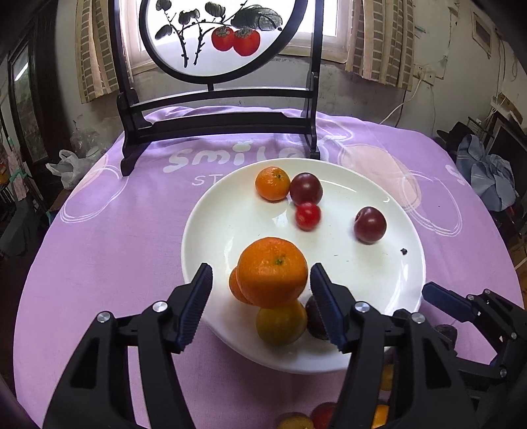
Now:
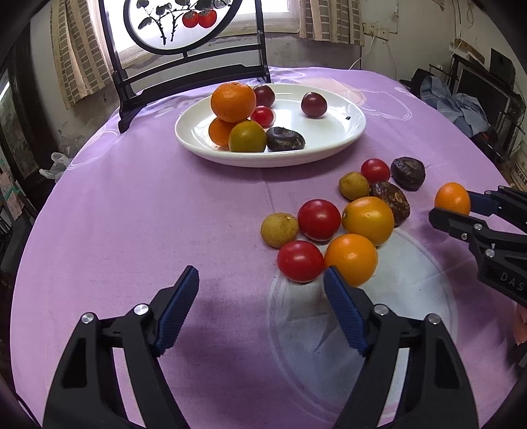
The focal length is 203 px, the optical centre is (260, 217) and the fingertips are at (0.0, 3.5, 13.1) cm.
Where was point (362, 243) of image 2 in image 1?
out of view
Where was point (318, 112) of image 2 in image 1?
[373, 239]
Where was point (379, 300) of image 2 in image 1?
out of view
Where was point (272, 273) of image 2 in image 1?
out of view
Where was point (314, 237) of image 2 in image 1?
out of view
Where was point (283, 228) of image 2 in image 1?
out of view
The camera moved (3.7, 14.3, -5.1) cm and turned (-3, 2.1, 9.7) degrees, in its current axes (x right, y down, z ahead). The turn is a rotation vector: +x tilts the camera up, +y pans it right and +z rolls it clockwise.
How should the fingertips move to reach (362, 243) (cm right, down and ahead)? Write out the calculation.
Same point in image 1: out of view, so can't triangulate
Depth ~ 11.5 cm
Right of the camera ~ 6.4 cm
Down from the camera ~ 1.6 cm
Offset = (right, down, depth) - fingertips = (6.4, 1.6, 11.5) - (0.0, 3.5, 13.1) = (6.4, -1.9, -1.6) cm
Between the fingers? no
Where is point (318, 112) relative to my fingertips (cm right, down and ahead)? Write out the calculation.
Same point in image 1: (373, 239)
Lens distortion: too large to triangulate
Depth ~ 25.4 cm
Right of the camera ~ 8.2 cm
Down from the camera ~ -14.9 cm
Offset = (right, down, depth) - fingertips = (8.2, -14.9, 25.4) - (0.0, 3.5, 13.1) = (8.2, -18.4, 12.3) cm
Between the fingers? no
